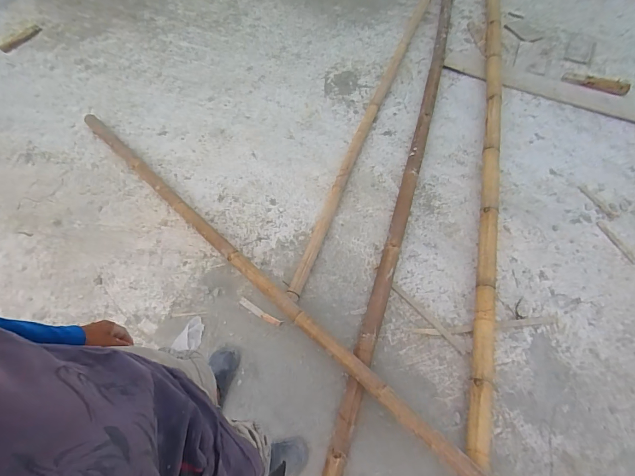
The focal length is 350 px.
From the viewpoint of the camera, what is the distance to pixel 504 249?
1.517 metres

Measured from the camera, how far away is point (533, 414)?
3.903 ft

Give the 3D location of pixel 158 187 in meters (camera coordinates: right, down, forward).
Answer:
(-0.765, -0.245, 1.701)

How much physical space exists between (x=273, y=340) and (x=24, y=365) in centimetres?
109.4

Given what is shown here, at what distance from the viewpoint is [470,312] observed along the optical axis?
138.1cm

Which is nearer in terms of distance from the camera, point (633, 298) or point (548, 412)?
point (548, 412)

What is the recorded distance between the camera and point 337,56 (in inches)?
87.22

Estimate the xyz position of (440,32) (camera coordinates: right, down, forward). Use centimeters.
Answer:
(74.0, -123.9, 213.3)

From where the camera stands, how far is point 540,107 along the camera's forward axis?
6.328 ft

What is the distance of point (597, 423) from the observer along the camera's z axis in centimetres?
116.8

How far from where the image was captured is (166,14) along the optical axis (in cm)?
237.4

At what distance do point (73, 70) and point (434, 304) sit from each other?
2517 millimetres

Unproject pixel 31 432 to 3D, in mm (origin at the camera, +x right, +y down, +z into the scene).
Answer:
(-190, 129, 235)

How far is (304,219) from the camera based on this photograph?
1613mm

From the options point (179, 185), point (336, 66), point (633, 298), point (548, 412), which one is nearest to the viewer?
point (548, 412)

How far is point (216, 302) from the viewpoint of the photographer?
1.427 metres

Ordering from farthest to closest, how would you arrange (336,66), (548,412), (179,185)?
(336,66)
(179,185)
(548,412)

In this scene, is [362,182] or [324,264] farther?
[362,182]

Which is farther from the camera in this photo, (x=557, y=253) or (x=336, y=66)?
(x=336, y=66)

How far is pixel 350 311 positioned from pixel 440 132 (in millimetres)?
1091

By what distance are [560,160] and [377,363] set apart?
1368 mm

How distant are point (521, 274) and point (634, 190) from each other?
742 mm

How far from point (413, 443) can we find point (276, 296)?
671mm
